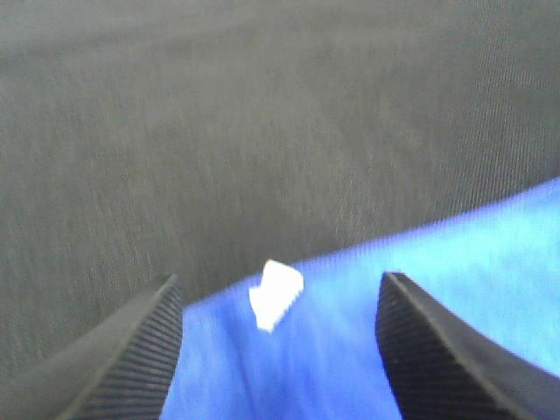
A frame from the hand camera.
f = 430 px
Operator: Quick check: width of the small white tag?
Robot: 2 cm
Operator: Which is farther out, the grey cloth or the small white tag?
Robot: the grey cloth
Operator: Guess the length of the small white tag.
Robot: 3 cm
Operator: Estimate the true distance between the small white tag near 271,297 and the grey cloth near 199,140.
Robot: 12 cm
